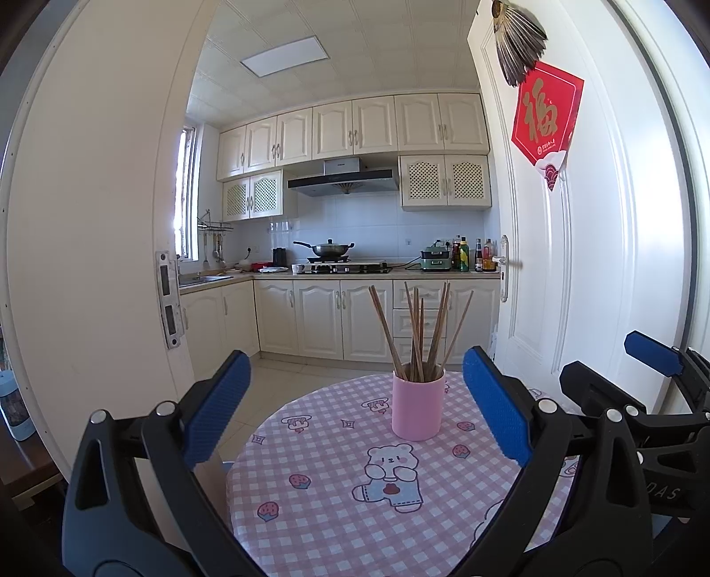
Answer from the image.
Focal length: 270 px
The spot at column 196, row 287 appears at a camera distance of 5.2 feet.
The spot at column 455, row 184 appears at a camera distance of 6.7 feet.
The spot at column 427, row 501 appears at a camera distance of 0.8 feet.
The spot at column 227, row 57 appears at a camera distance of 4.1 feet.
The spot at column 569, row 278 appears at a camera distance of 1.7 feet.
The spot at column 194, row 160 appears at a camera distance of 7.2 feet.
